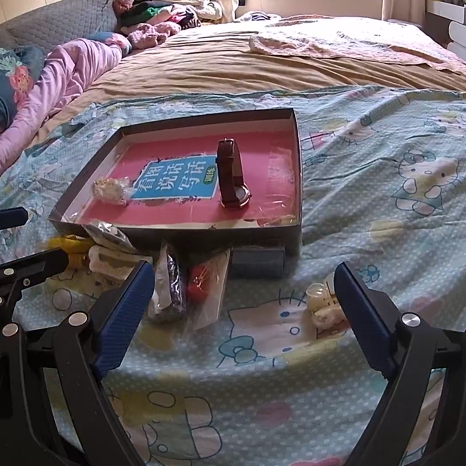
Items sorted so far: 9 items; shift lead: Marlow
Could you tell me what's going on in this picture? A gripper is held over a bed with a light blue cartoon-cat sheet, where a shallow dark-sided box holds a brown-strapped watch and a small wrapped item, with several other small things lying nearby.
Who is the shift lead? Marlow
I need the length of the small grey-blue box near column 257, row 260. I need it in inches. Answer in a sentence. I'd say 1.8 inches.
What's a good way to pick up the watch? Grip it gently by its brown strap and lift it straight up, clear of the box's sides.
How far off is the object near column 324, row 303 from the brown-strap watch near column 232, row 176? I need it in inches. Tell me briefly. roughly 5.7 inches
